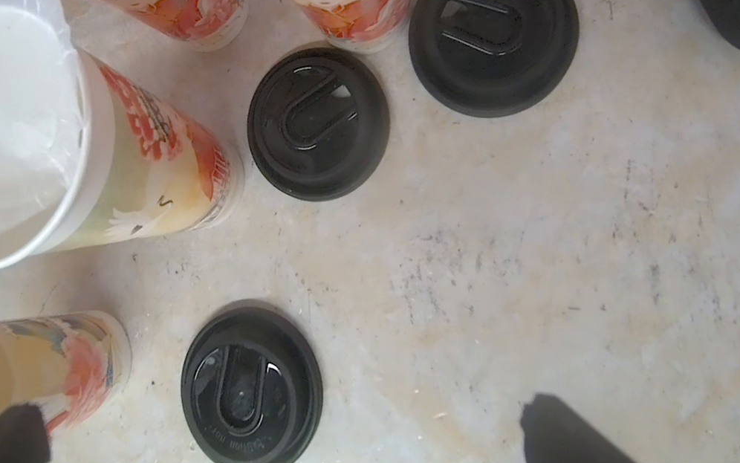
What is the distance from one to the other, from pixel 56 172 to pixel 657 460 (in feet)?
0.995

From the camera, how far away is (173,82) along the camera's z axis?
324 mm

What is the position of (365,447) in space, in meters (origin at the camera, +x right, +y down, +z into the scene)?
(-0.006, 0.112, 0.308)

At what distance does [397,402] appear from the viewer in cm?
30.5

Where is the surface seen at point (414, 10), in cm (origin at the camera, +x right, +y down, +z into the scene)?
(2.5, -12.3, 29.3)

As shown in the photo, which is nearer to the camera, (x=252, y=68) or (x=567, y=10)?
(x=567, y=10)

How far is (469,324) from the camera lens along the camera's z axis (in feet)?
0.986

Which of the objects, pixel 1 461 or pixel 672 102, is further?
pixel 672 102

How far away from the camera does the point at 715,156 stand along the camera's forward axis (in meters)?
0.287

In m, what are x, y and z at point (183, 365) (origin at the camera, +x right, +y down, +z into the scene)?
(-0.119, 0.078, 0.314)

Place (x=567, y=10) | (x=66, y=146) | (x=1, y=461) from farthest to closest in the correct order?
(x=567, y=10)
(x=66, y=146)
(x=1, y=461)

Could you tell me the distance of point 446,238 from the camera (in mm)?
301

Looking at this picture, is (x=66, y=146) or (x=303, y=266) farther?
(x=303, y=266)

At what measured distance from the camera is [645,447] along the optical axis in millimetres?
292

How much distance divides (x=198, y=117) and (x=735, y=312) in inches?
12.20

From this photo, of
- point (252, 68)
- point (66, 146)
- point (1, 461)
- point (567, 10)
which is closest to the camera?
point (1, 461)

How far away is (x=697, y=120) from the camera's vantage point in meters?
0.288

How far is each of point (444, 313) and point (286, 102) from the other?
146 millimetres

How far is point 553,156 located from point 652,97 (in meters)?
0.056

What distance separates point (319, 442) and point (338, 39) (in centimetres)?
22.0

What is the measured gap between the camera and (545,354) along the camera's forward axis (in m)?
0.296

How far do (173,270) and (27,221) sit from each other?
17.3cm

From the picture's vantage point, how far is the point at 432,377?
0.303 m
